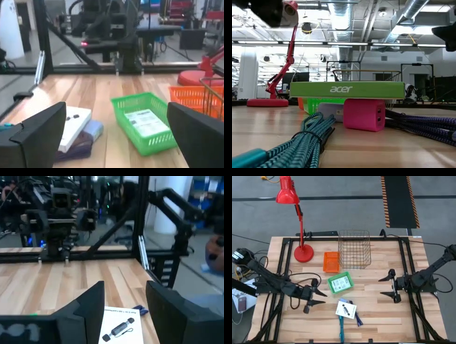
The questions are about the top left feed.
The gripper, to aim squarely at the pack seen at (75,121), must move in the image down.
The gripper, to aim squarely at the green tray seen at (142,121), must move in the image down.
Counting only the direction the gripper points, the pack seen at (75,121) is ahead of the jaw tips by 19 cm.
